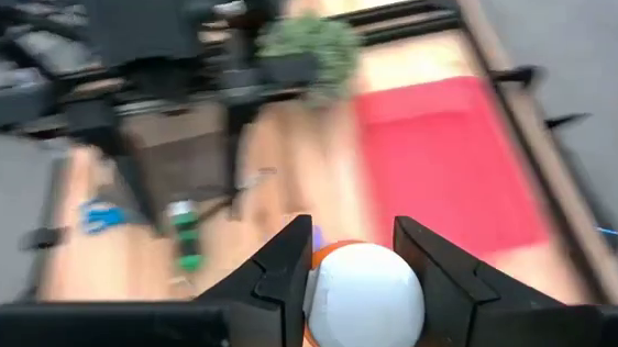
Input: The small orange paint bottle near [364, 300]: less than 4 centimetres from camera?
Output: no
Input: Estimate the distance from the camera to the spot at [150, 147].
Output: 61.3 centimetres
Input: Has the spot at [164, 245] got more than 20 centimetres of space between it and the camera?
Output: yes
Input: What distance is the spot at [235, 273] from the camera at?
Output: 6.9 centimetres
